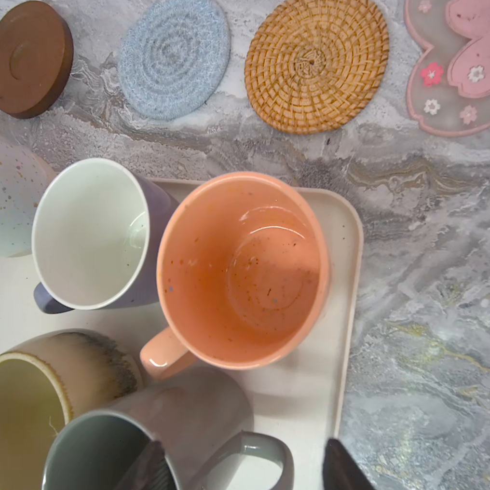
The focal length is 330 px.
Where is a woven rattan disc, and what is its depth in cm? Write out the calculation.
Location: (321, 44)
Endpoints: (246, 62), (386, 62)
Size in pixels = 386 − 246 = 140 px
Physical size ≈ 10.6 cm
Distance from the camera = focal length × physical size / size in pixels = 330 × 10.6 / 140 = 25.0 cm
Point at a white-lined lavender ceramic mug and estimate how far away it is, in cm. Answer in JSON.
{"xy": [102, 217], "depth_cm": 24.1}
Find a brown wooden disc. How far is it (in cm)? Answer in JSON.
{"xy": [28, 52], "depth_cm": 33.0}
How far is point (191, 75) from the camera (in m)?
0.28
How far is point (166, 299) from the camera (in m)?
0.17
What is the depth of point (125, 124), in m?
0.30
